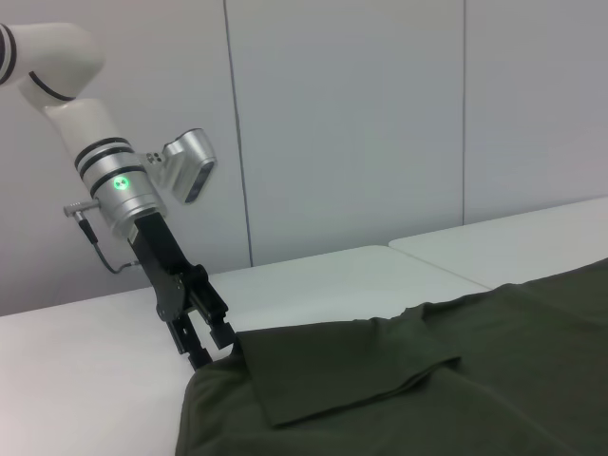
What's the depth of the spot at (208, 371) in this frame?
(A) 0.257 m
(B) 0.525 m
(B)
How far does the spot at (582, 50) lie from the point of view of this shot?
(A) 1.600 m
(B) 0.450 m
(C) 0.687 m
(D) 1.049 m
(D)
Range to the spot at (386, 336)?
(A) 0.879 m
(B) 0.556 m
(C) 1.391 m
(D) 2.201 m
(B)
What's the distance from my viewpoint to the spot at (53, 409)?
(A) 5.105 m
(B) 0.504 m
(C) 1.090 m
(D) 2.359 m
(B)
